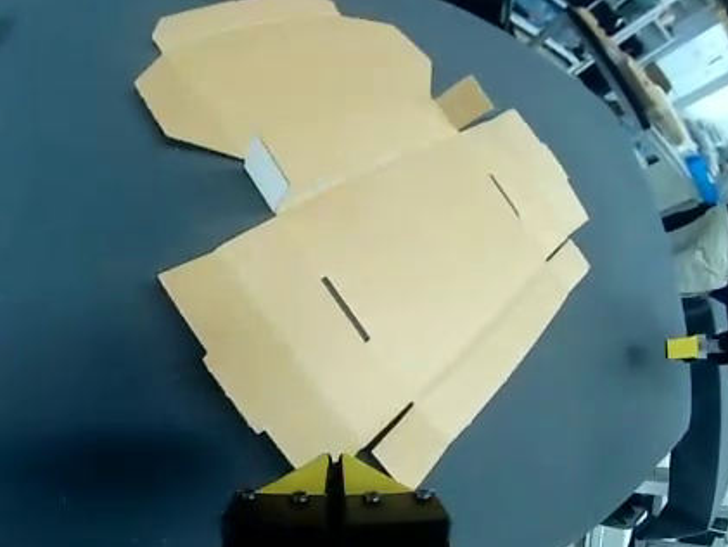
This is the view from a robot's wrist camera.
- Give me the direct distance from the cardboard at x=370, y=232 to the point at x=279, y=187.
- That's roughly 2.7 inches.
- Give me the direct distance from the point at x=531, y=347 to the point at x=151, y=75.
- That's roughly 14.2 inches.
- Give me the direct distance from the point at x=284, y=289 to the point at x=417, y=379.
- That's roughly 3.9 inches.
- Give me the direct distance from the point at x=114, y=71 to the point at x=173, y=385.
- That's roughly 9.4 inches.
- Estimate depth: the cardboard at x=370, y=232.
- About 9.3 inches.
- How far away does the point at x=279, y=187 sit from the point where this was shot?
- It's 7.9 inches away.
